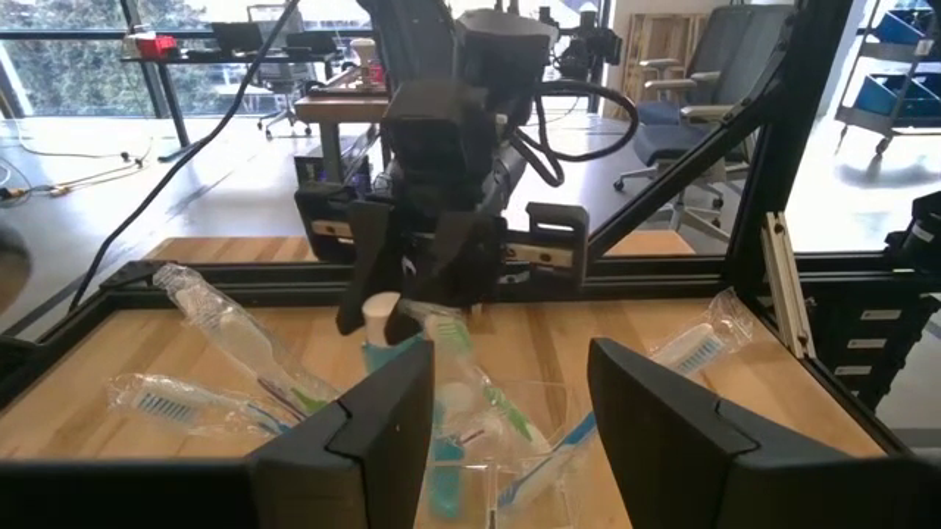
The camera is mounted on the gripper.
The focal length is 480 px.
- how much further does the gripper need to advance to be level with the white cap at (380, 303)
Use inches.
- around 4.7 inches
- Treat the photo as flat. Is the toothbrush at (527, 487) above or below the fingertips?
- below
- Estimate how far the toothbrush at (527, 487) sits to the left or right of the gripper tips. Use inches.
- right: 0.9 inches
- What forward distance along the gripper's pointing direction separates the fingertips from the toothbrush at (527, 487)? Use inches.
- around 5.5 inches
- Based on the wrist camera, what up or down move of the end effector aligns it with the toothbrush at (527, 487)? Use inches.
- down: 7.0 inches
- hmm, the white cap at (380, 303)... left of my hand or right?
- left
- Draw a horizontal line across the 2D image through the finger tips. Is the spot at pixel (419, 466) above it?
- no
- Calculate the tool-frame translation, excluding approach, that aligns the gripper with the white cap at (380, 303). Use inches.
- left: 2.2 inches, down: 1.6 inches
